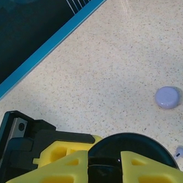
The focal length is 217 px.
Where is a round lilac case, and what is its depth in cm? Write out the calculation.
Position in the image: (167, 97)
Opposite edges: (155, 97), (180, 97)
Apparent span = 180 − 155 = 25 px
Actual span ≈ 5.0 cm
Depth = focal length × actual span ÷ apparent span = 217 × 5.0 ÷ 25 = 43.4 cm
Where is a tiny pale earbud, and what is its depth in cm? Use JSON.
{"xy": [178, 152], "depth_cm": 38.1}
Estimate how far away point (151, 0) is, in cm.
65.5
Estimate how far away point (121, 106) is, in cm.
48.5
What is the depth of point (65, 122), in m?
0.513
